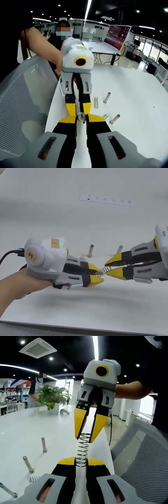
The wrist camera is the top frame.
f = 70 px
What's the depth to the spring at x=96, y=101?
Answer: I'd estimate 30.3 centimeters.
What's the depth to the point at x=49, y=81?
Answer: I'd estimate 31.9 centimeters.
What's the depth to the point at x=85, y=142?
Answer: I'd estimate 17.7 centimeters.
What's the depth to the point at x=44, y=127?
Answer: I'd estimate 21.4 centimeters.
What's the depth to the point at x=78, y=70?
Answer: I'd estimate 17.1 centimeters.
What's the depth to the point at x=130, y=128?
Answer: I'd estimate 21.4 centimeters.
